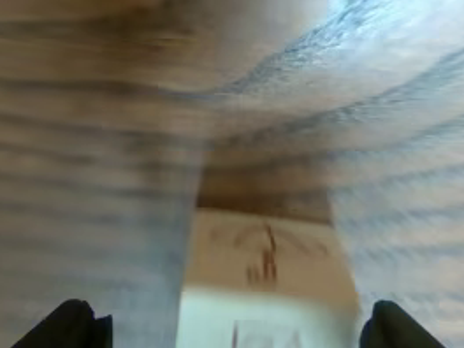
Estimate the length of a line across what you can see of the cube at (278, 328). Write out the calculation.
True size: about 2.9 cm
Opposite edges: (180, 316), (354, 338)
Size in pixels = sqrt((354 - 180)^2 + (338 - 316)^2) = 175 px
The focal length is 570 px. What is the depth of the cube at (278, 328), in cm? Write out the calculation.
Distance from the camera = focal length * true size / size in pixels = 570 * 2.9 / 175 = 9.4 cm
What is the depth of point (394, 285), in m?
0.13
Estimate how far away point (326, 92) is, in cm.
11.4
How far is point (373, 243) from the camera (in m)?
0.12
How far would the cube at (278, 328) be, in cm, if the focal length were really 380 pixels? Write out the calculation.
Distance from the camera = focal length * true size / size in pixels = 380 * 2.9 / 175 = 6.3 cm
